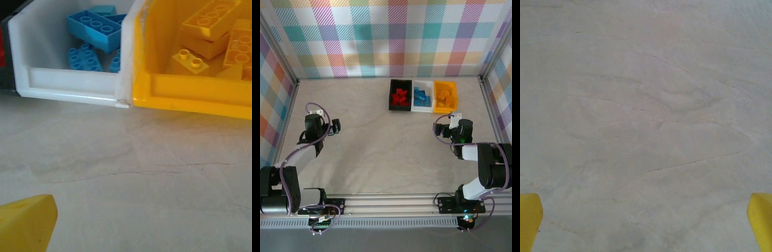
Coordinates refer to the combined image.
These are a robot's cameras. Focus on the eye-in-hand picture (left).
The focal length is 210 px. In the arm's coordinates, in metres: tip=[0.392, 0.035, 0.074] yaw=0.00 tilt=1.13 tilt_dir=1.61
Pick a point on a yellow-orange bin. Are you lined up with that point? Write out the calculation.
Yellow-orange bin: at (216, 98)
Spot straight below the gripper: (167, 233)
Error right in the picture ~ 0.043 m
Error up in the picture ~ 0.083 m
Picture right, in the arm's axes = (cos(yaw), sin(yaw)) = (cos(0.00), sin(0.00)) = (1.000, 0.000)
Picture up, in the arm's axes = (-sin(yaw), cos(yaw)) = (0.000, 1.000)
Move = error right * picture right + error up * picture up = 0.043 * (1.000, 0.000) + 0.083 * (0.000, 1.000) = (0.043, 0.083) m
Goal = tip + move = (0.392, 0.035) + (0.043, 0.083) = (0.435, 0.118) m
Length of the move = sqrt(0.043**2 + 0.083**2) = 0.093 m
Lined up (within 0.02 m)? 0.093 >= 0.02, so no
